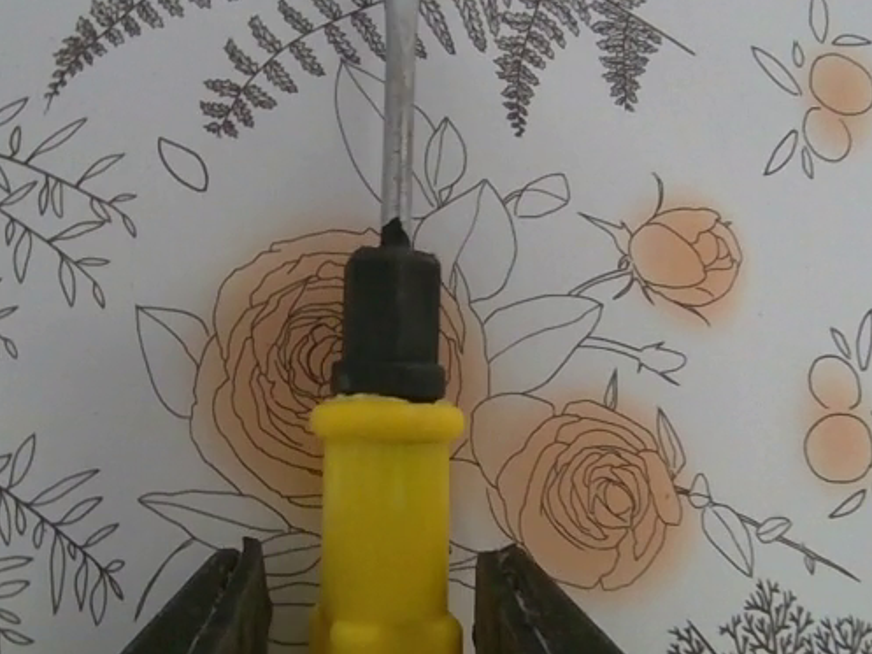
Centering the tool tip on the screwdriver calls for a sideways translation of 0.2 centimeters to the right.
From the lens, the screwdriver is about 8.6 centimeters away.
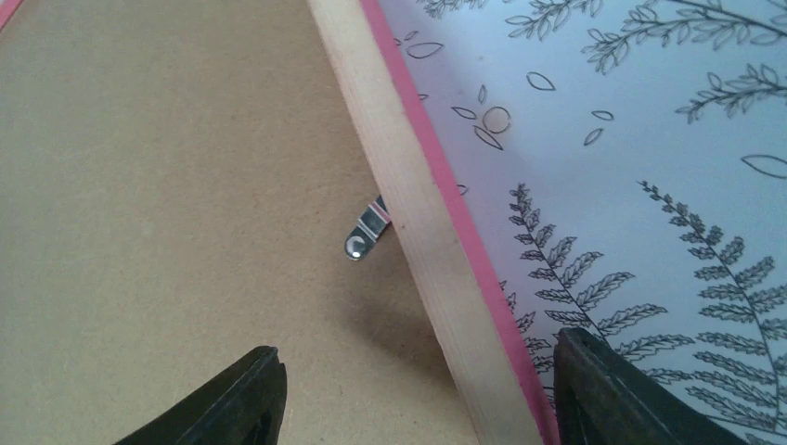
Centering the tool tip on the small metal clip calls for a sideways translation of 0.8 centimeters to the left.
From the lens, the small metal clip is about 10.4 centimeters away.
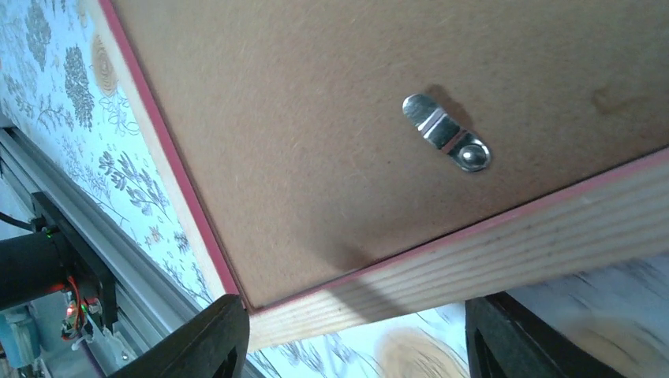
Centering the tool tip on the small metal clip calls for a sideways translation of 2.6 centimeters to the right.
From the lens, the small metal clip is about 8.3 centimeters away.
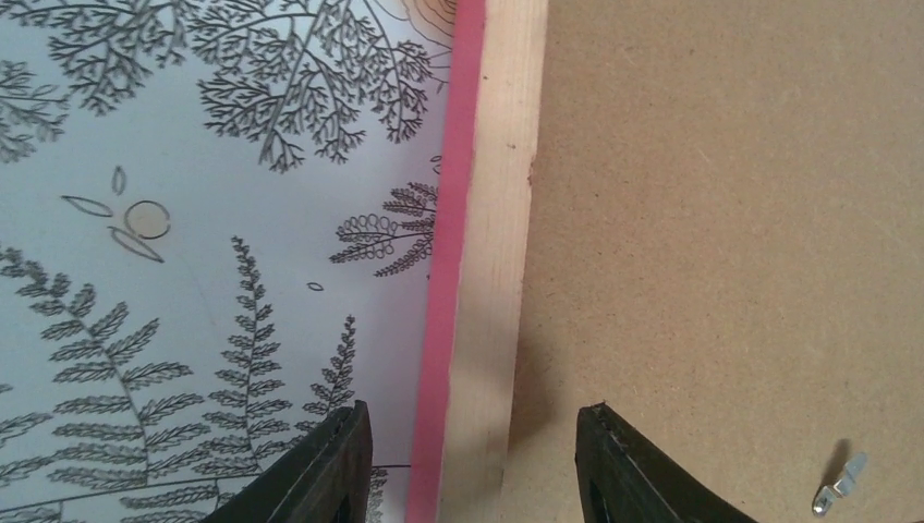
Centering the tool tip on the brown backing board located at x=722, y=288 calls for a sideways translation of 7.3 centimeters to the right.
From the lens, the brown backing board located at x=722, y=288 is about 13.7 centimeters away.
